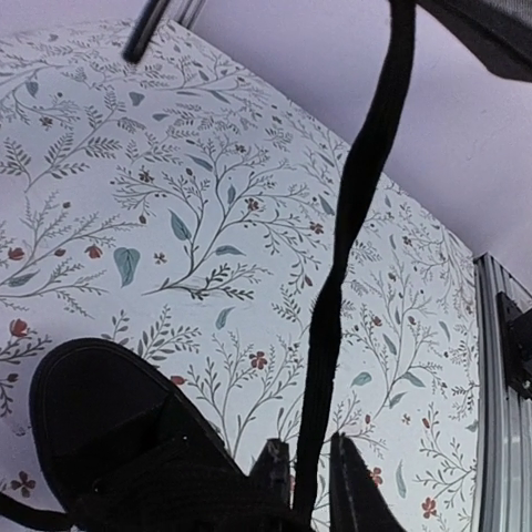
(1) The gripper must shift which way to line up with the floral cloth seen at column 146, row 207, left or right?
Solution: left
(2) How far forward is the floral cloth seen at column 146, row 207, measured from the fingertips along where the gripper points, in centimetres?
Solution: 21.0
